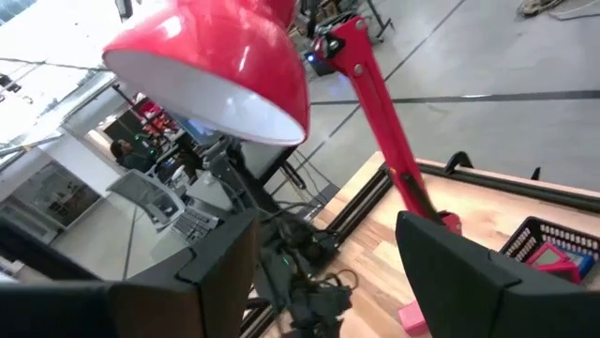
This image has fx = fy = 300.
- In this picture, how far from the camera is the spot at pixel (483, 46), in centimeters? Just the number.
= 307.4
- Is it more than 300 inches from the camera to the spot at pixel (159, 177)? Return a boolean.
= False
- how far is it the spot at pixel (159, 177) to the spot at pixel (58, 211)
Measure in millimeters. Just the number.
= 2690
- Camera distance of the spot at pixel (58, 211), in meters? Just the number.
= 4.945
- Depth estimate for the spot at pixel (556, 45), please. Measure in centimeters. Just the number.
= 240.8
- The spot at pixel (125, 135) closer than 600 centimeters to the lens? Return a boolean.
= True
